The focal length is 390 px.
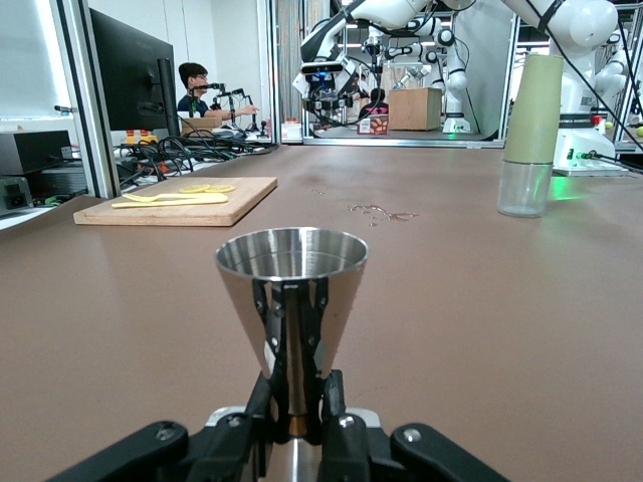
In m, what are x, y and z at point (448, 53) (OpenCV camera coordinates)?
(0.894, -1.387, 2.801)

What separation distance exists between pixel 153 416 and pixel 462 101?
3.129 m

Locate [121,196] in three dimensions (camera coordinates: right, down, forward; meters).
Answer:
(-0.346, -0.083, 0.657)

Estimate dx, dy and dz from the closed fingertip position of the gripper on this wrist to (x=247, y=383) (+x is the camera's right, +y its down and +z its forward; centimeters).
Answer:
(-3.7, 2.2, 7.2)

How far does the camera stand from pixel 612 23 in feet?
2.781

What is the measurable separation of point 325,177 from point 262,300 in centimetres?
88.3

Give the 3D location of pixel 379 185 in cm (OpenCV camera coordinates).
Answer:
(12.1, -13.4, 87.1)

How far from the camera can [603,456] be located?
0.606 ft

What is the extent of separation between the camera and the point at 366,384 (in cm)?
23.5

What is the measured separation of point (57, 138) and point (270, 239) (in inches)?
33.74

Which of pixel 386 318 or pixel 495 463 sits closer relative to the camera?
pixel 495 463

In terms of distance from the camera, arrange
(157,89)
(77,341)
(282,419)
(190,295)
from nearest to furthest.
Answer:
1. (282,419)
2. (77,341)
3. (190,295)
4. (157,89)

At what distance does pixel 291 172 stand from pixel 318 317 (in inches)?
38.69

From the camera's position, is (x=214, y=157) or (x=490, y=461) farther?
(x=214, y=157)

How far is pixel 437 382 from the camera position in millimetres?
237

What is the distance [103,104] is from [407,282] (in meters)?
0.604

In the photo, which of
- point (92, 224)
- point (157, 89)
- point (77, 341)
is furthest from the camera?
point (157, 89)

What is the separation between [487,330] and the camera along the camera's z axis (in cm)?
29.2

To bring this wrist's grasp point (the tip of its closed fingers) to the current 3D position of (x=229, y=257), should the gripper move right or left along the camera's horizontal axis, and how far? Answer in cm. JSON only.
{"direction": "left", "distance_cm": 2.0}

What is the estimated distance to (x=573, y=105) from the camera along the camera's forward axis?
944mm

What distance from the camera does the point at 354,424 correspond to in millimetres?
116

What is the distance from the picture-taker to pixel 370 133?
2.926 m

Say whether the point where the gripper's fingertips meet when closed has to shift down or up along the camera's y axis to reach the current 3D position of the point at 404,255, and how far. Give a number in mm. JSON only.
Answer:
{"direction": "up", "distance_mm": 50}

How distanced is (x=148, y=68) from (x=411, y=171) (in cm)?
96.7

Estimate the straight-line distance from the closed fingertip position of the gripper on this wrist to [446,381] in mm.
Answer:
113

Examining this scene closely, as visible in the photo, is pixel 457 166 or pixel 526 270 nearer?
pixel 526 270

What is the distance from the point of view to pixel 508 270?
40.1 cm
